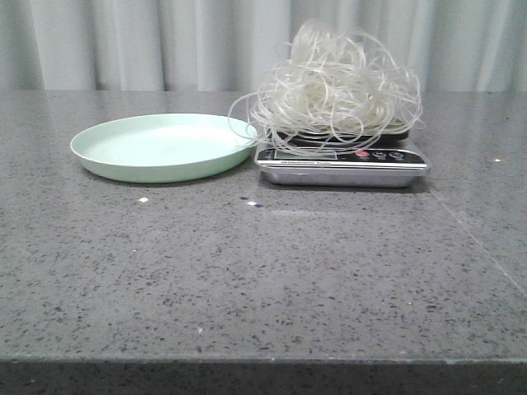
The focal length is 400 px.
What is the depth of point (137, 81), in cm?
76.2
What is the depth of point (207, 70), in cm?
75.0
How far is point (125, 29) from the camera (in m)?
0.720
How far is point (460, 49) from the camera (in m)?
0.801
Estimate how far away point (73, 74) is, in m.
0.759
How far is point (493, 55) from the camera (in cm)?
73.7
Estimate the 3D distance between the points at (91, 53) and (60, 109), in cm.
12.4
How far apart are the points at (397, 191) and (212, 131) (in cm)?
24.3
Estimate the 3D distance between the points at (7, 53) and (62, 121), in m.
0.157
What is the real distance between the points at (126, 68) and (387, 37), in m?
0.502
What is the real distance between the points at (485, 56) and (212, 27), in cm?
50.5
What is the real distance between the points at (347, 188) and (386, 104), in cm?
10.1
